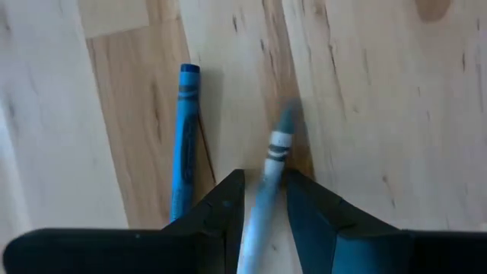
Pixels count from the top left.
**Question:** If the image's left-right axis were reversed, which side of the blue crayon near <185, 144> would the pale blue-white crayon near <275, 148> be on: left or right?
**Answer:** Left

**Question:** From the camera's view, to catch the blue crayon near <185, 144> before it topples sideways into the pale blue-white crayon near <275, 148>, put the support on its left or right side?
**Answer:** Right

